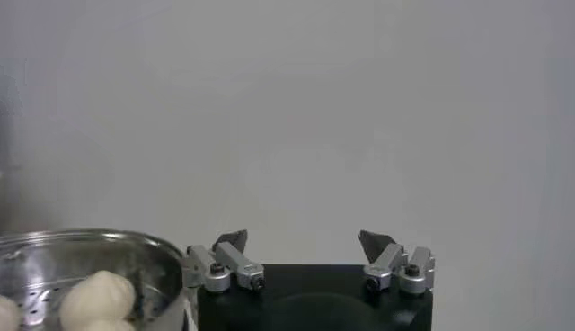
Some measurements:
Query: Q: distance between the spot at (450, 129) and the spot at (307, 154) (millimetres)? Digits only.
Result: 207
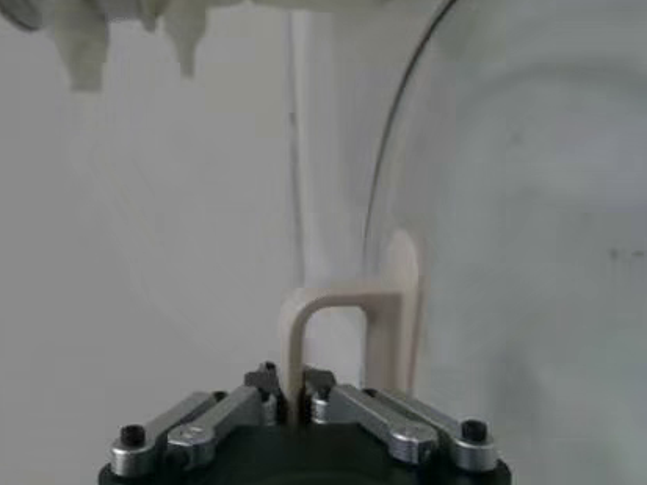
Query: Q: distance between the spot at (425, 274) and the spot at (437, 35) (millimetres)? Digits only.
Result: 128
